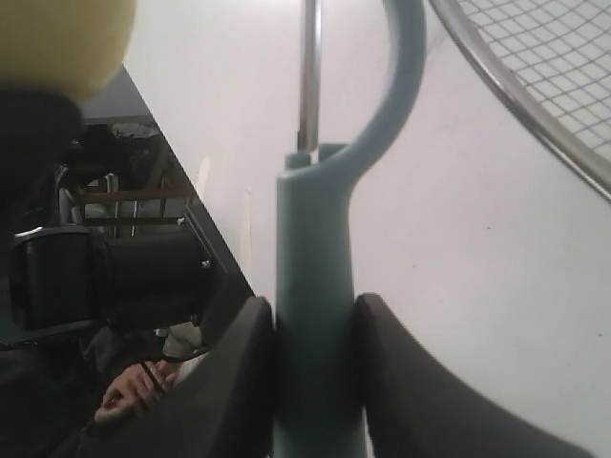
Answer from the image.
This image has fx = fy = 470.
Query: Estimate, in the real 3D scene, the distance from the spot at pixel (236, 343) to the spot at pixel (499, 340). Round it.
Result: ~16 centimetres
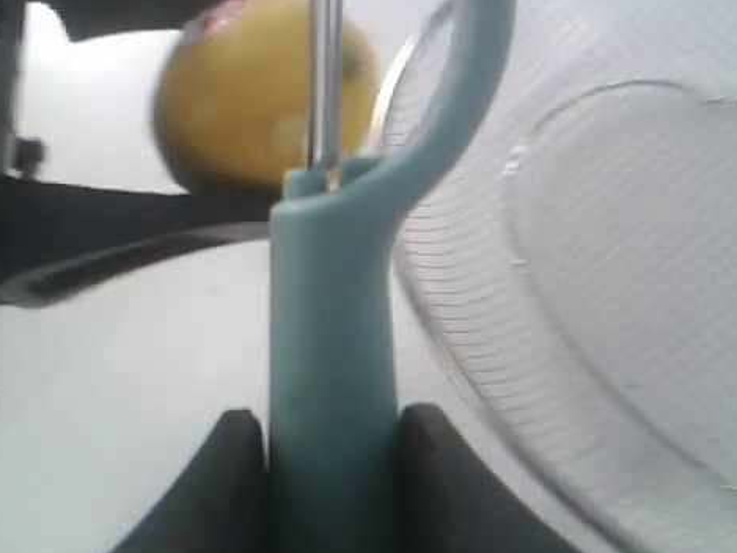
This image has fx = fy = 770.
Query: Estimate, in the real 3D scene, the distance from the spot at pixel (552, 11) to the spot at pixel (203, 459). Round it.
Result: ~33 centimetres
